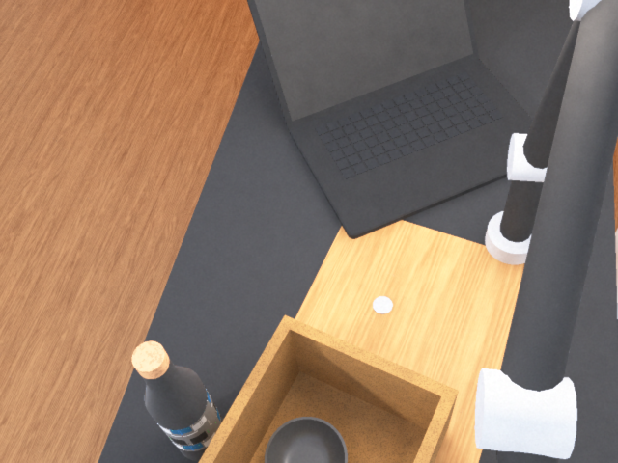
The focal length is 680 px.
Prompt: Give the depth of the bottle at column 177, row 400 relative to the camera.
Response: 65.8 cm

Prompt: Please give distance of the surface at column 384, row 73 from the bottle at column 177, row 400.
Response: 62.7 cm

Prompt: The surface at column 61, row 335 closer than 440 cm to the lens?
Response: yes

Prompt: Depth reading at the coin at column 382, row 305?
Response: 87.5 cm

Prompt: Need to know the nearer one: the surface at column 384, row 73 or the surface at column 11, row 221.
Response: the surface at column 384, row 73

Prompt: From the viewpoint of this shot, is the surface at column 48, row 208 under 100 cm away?
Response: no

Prompt: how far away is the surface at column 293, row 88 from the camera in this shot
Response: 102.7 cm

Prompt: Report the depth value at the surface at column 229, row 95.
Response: 232.0 cm

